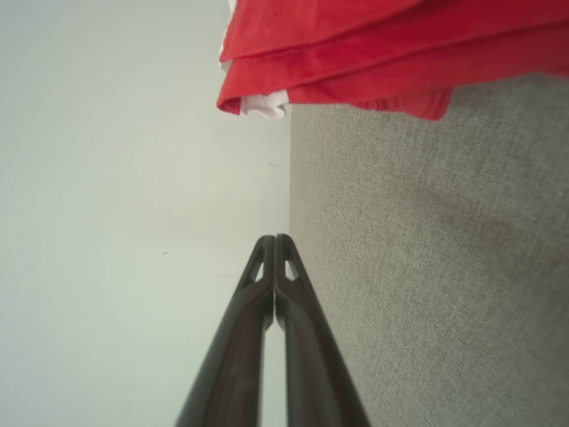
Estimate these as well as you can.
Comparing the grey weave at 469,267 with the point at 356,179, the object at greater depth is the point at 356,179.
The camera sees the point at 399,222 at a depth of 16 cm.
Looking at the point at 224,248 and the point at 542,331, what sits nearer the lens is the point at 542,331.
Along the camera's viewing axis, the point at 80,325 is 63 cm out.
As the crow flies, the grey weave at 469,267 to the point at 101,245 is 62 cm.
Taking depth into account, the point at 80,325 and the point at 399,222 are 74 cm apart.
The vector from the point at 224,248 to the point at 542,331 has a length of 57 cm.
The range from the camera to the point at 101,245 is 56 cm.
